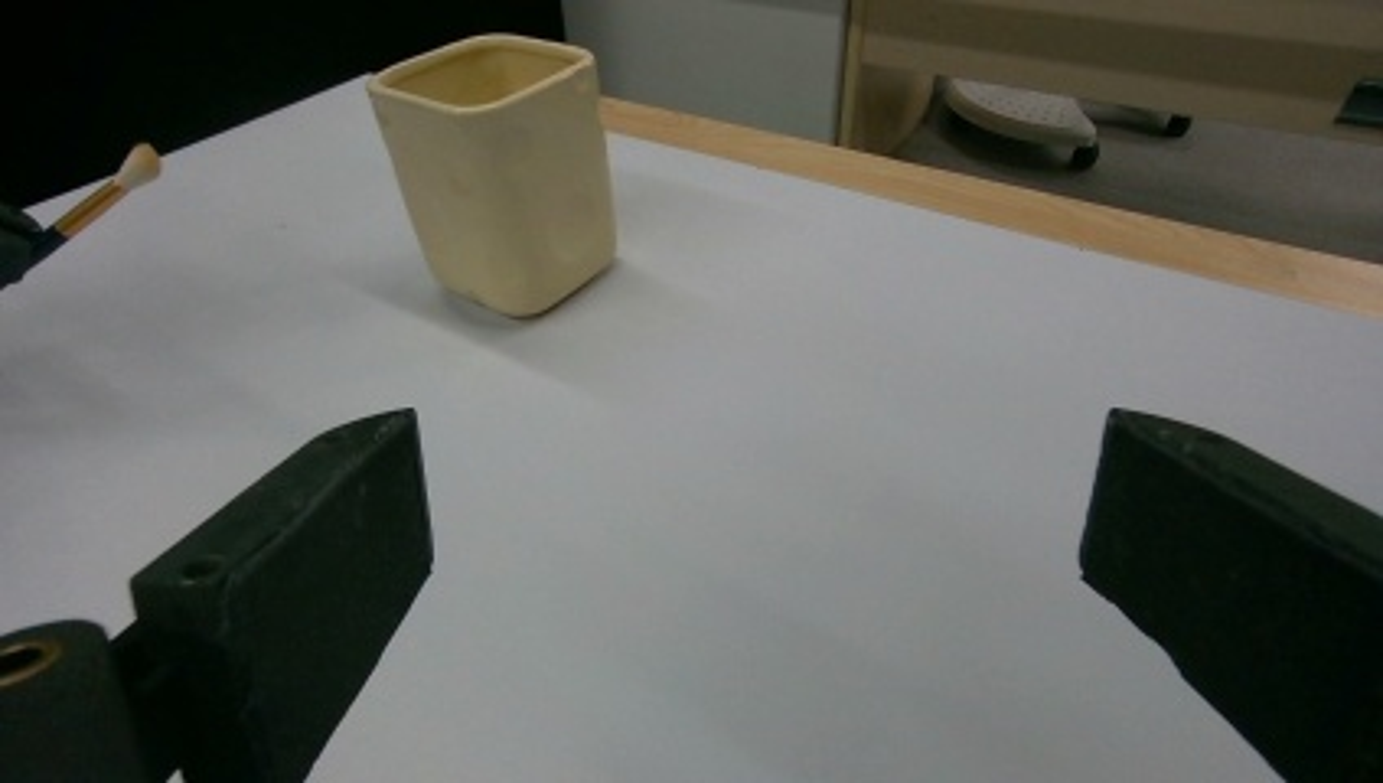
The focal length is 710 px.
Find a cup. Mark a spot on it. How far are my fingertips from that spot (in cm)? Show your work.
Where the fingertips would meet: pixel (746, 432), depth ≈ 11.2 cm
Cup: pixel (497, 174), depth ≈ 29.6 cm
Ahead = object depth - fingertip depth = 29.6 - 11.2 = 18.4 cm
Right of the fingertips ≈ -8.9 cm
Down from the fingertips ≈ -9.7 cm
Total distance = sqrt(ahead^2 + right^2 + down^2) = sqrt(18.4^2 + (-8.9)^2 + (-9.7)^2) = 22.6 cm
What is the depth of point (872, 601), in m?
0.233
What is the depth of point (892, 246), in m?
0.391
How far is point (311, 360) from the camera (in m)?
0.340
